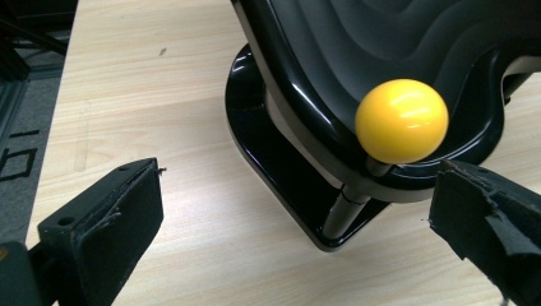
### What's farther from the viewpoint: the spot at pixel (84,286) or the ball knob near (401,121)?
ball knob near (401,121)

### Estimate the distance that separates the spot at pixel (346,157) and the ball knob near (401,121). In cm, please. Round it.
3

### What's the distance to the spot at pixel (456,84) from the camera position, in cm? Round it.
16

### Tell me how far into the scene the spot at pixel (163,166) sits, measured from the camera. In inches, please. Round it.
10

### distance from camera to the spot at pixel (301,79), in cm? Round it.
12

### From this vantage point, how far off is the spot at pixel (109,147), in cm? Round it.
26

